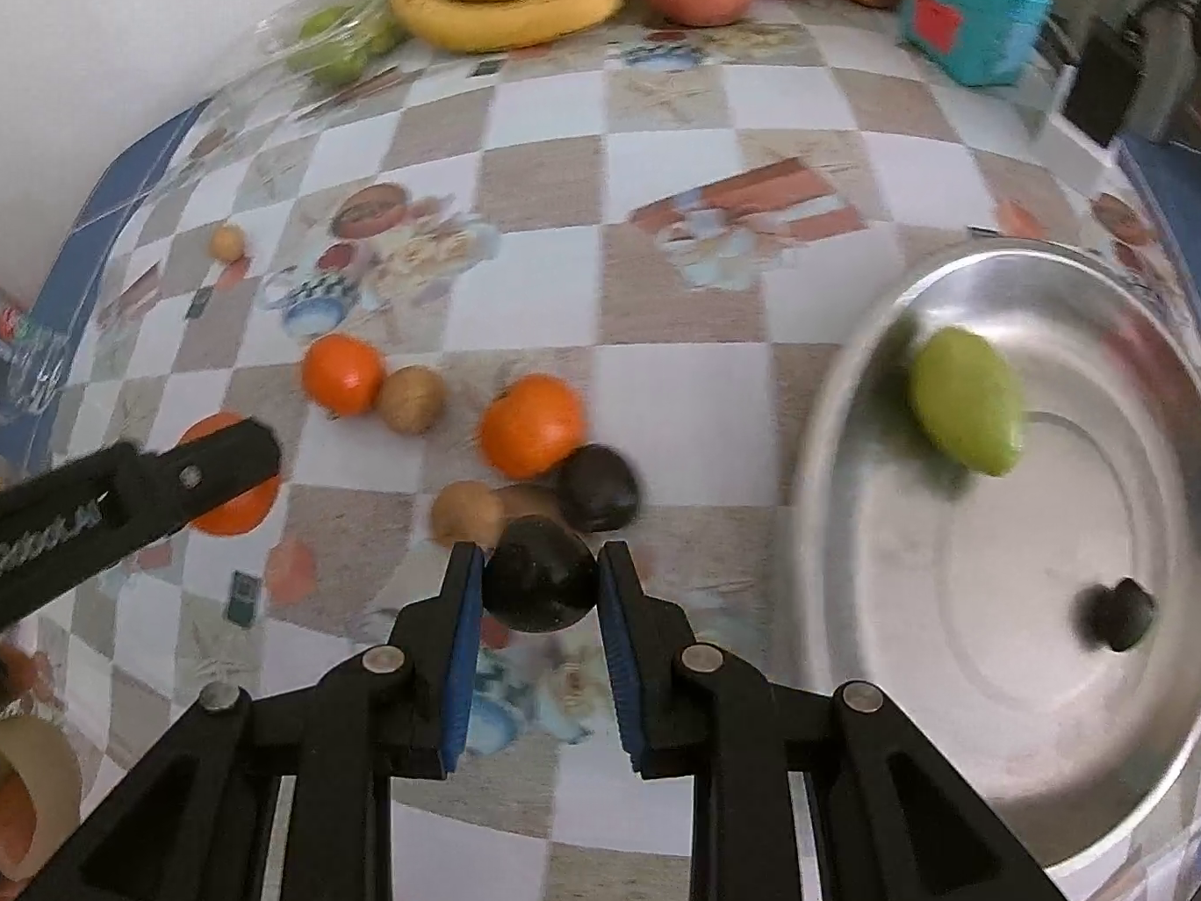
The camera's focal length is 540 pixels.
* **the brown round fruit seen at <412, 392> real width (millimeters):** 25
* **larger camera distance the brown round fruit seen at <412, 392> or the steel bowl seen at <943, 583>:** brown round fruit
